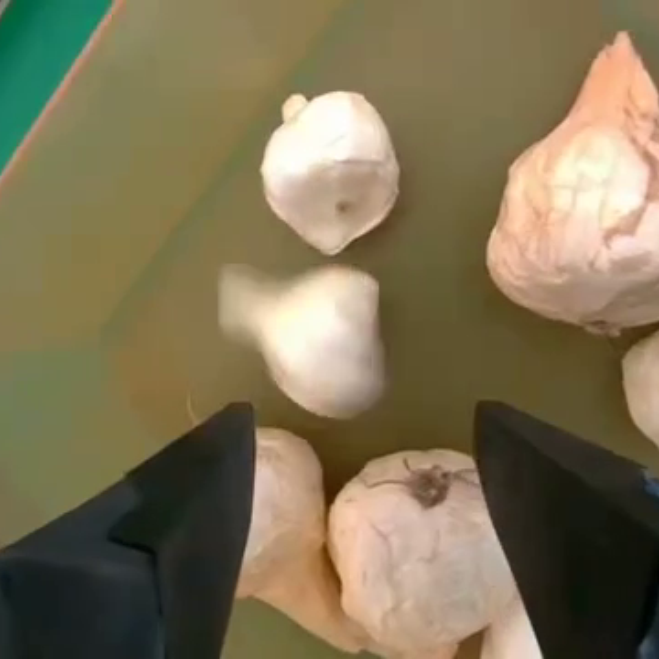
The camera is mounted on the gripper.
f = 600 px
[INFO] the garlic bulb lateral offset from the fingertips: Left: 9mm
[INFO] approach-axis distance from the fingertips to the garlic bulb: 36mm
